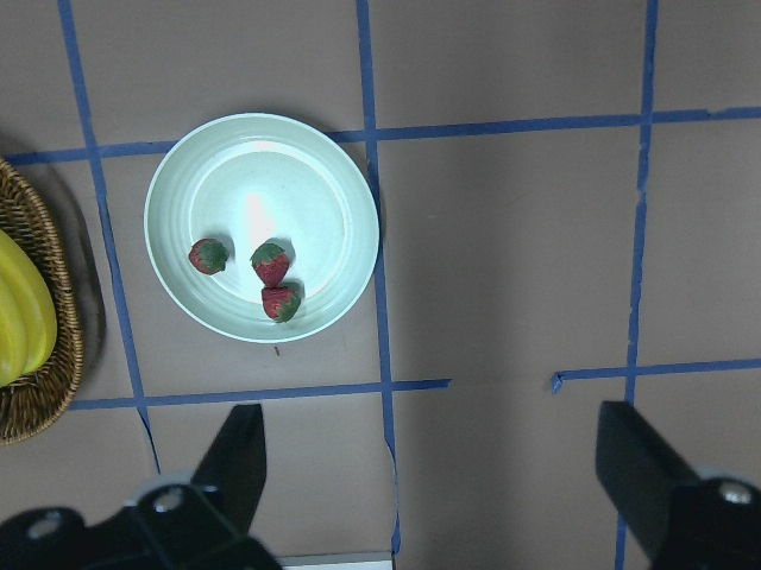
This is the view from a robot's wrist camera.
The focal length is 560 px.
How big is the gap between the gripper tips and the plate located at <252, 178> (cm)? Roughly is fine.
About 37 centimetres straight-line.
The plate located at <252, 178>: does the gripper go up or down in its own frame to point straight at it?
Move the gripper up.
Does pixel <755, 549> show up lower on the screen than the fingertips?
Yes.
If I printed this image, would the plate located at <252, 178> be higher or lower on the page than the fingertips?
In the image, the plate located at <252, 178> appears higher than the fingertips.
